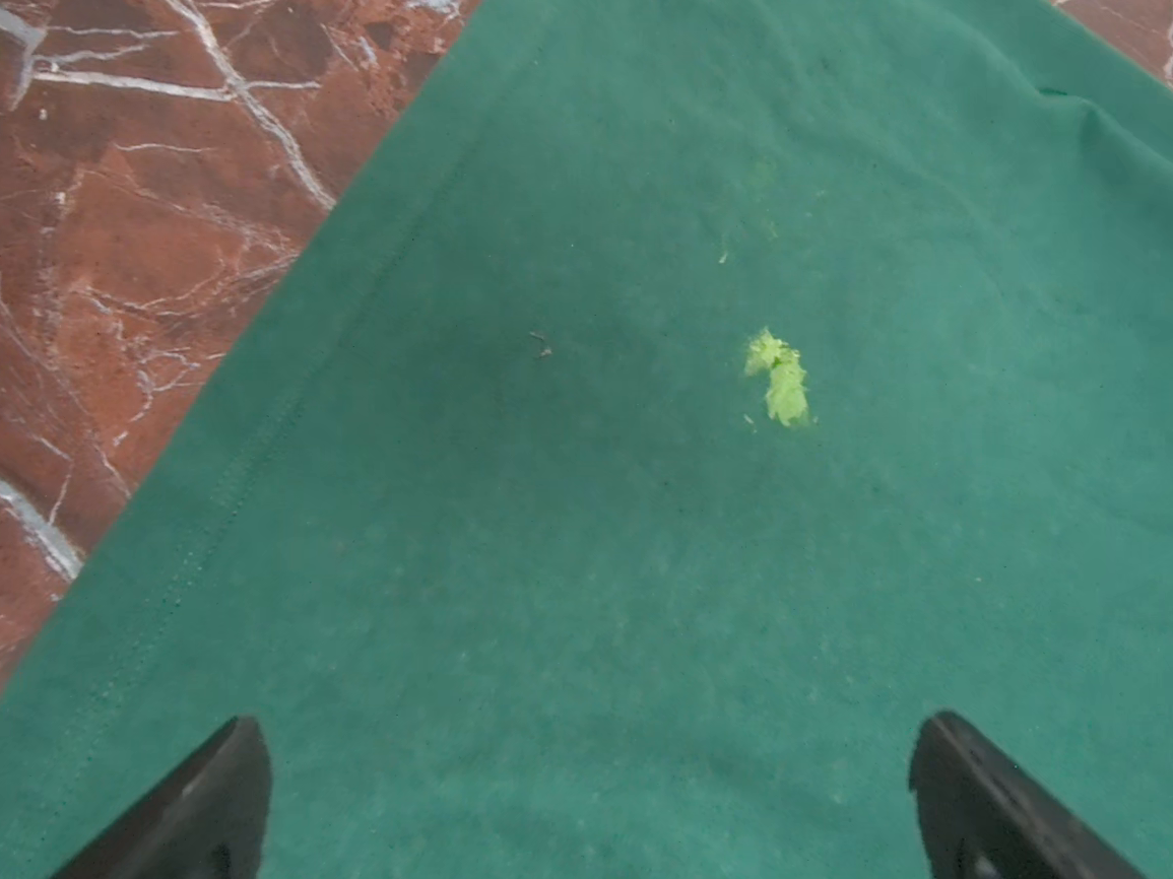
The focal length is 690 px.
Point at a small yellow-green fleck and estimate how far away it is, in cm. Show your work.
Position in the image: (769, 356)
Endpoints: (757, 337), (804, 422)
Size in the image = √((804 - 757)² + (422 - 337)²) = 97 px
True size ≈ 2.9 cm
Depth = focal length × true size / size in the image = 690 × 2.9 / 97 = 20.6 cm
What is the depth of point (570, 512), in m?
0.194
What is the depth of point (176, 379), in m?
0.178
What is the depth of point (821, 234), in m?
0.234
